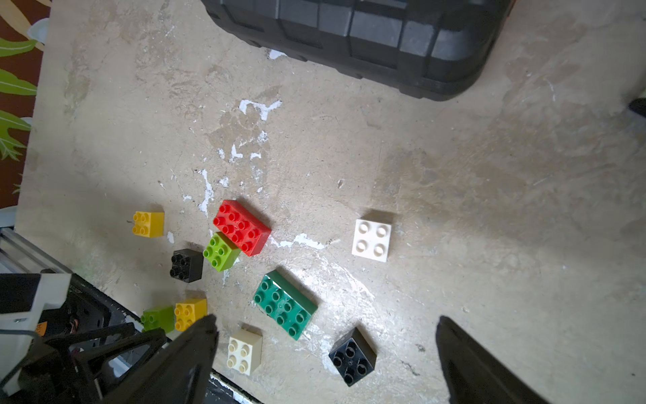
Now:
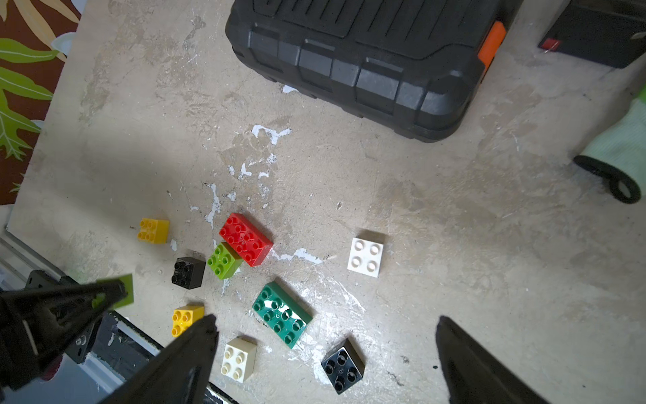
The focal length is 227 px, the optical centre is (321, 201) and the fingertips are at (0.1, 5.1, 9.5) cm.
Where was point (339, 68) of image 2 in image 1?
[327, 15]
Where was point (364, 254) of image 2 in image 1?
[370, 236]
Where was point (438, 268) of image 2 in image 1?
[456, 248]
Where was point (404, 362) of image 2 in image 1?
[419, 350]
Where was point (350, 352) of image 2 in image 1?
[359, 343]
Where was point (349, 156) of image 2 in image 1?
[348, 126]
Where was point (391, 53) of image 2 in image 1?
out of view
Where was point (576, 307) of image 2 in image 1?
[627, 285]
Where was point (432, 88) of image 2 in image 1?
[446, 24]
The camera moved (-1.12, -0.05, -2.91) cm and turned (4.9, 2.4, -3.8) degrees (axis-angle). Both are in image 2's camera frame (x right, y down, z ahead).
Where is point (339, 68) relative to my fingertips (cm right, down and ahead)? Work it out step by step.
Same point in image 1: (327, 15)
Lens distortion: small
Corrected for the turn = (327, 15) rotated by (-4.9, -2.4, 3.8) degrees = (328, 46)
Disparity in y = 46 - 68 = -22 px
Pixels from centre = 46 - 201 = -155 px
Depth = (focal length * move down - pixels from centre * move ahead) / disparity = (227 * (-0.05) - (-155) * (-2.91)) / (-22) = (-11.35 - 451.05) / (-22) = -462.4 / (-22) = 21.0 cm
Right of the camera: about 1.7 cm
Down from the camera: about -11.4 cm
From the fingertips = (right, down, depth) - fingertips = (1.7, -11.4, 21.0) - (0.1, 5.1, 9.5) = (1.6, -16.5, 11.5) cm
Would the fingertips close on that exact spot? no
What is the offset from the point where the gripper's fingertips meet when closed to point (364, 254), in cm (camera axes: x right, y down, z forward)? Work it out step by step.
Same point in image 1: (370, 236)
Lens distortion: small
Corrected for the turn = (370, 236) rotated by (-4.9, -2.4, 3.8) degrees = (358, 259)
Disparity in x = 358 - 364 = -6 px, too small to triangulate
Depth by eye: about 23.4 cm
Right of the camera: about 4.4 cm
Down from the camera: about 5.1 cm
From the fingertips = (right, down, depth) - fingertips = (4.4, 5.1, 23.4) - (0.1, 5.1, 9.5) = (4.3, 0.0, 13.9) cm
Would the fingertips close on that exact spot? no
